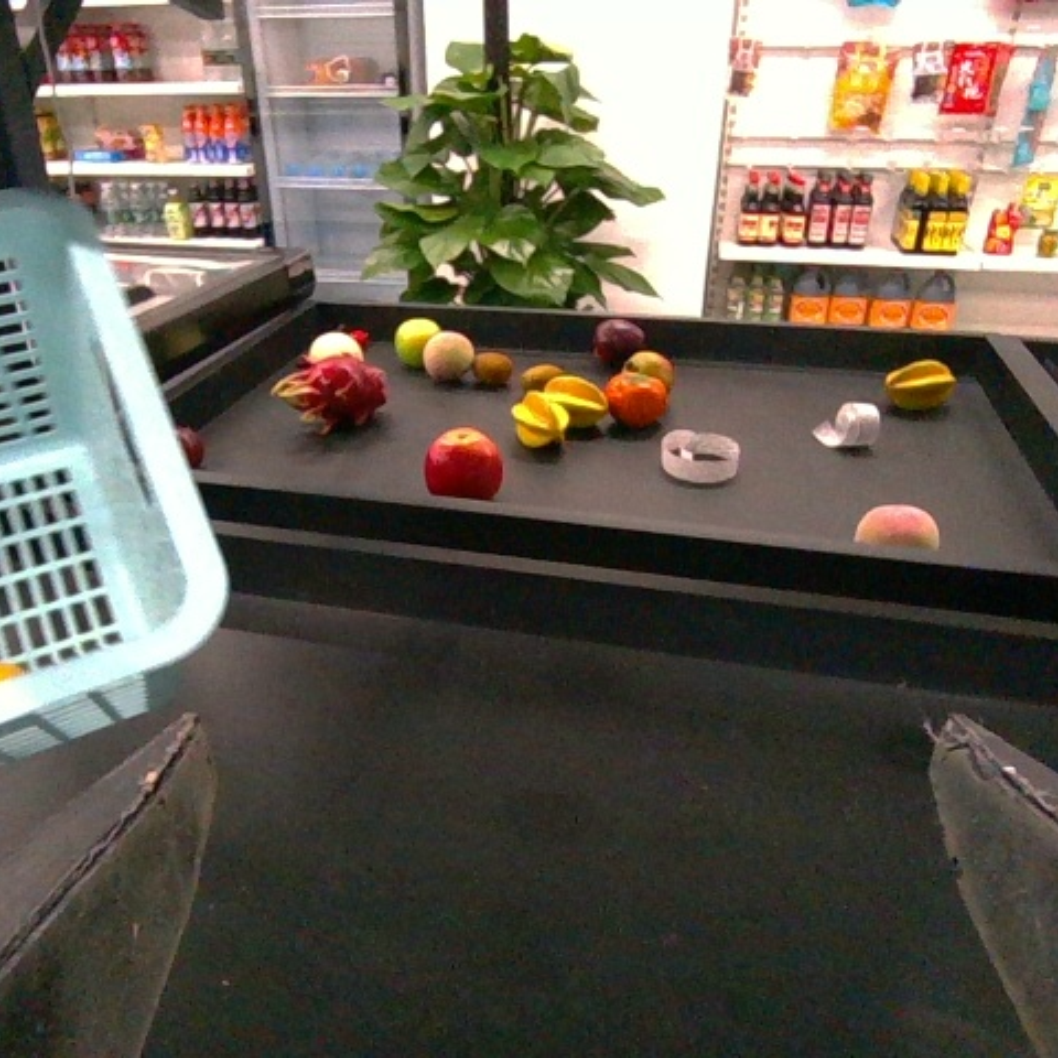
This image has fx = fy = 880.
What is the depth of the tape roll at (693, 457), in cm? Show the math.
True size ≈ 9.5 cm
Edges: (662, 457), (739, 457)
Size in pixels = 739 − 662 = 77 px
Depth = focal length × true size / size in pixels = 880 × 9.5 / 77 = 108.6 cm
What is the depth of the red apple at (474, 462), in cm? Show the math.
True size ≈ 8.7 cm
Edges: (427, 458), (502, 465)
Size in pixels = √((502 − 427)² + (465 − 458)²) = 75 px
Depth = focal length × true size / size in pixels = 880 × 8.7 / 75 = 102.1 cm
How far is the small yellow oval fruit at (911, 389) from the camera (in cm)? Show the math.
True size ≈ 9.1 cm
Edges: (891, 399), (950, 373)
Size in pixels = √((950 − 891)² + (399 − 373)²) = 64 px
Depth = focal length × true size / size in pixels = 880 × 9.1 / 64 = 125.1 cm
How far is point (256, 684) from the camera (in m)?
0.76
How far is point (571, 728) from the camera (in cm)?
70.7
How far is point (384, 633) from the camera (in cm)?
82.0
